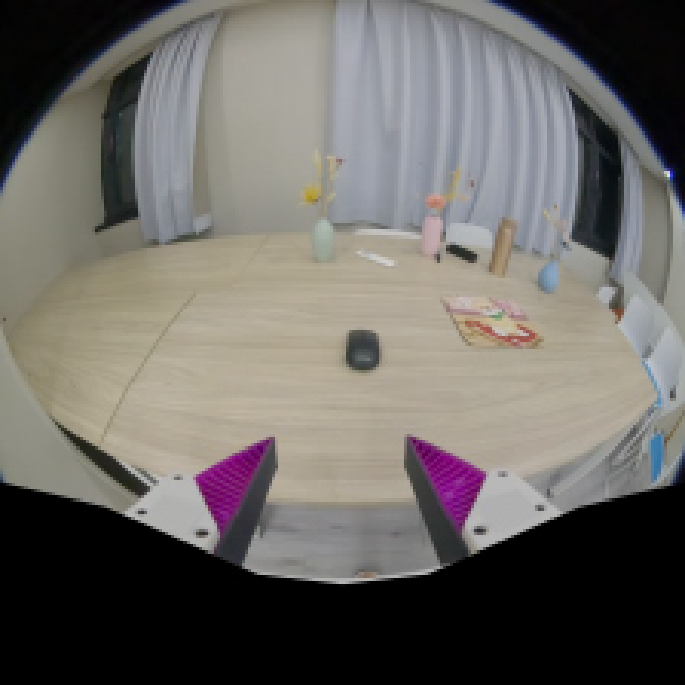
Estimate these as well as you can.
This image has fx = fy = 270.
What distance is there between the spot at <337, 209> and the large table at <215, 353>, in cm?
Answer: It comes to 111.5 cm.
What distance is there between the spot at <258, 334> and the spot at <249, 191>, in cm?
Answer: It comes to 114.6 cm.
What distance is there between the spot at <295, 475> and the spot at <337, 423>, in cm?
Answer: It comes to 9.9 cm.
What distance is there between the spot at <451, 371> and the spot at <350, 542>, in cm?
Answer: It comes to 76.6 cm.
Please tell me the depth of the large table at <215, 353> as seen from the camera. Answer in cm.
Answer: 46.8 cm.
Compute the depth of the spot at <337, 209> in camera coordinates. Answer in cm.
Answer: Depth: 129.3 cm.
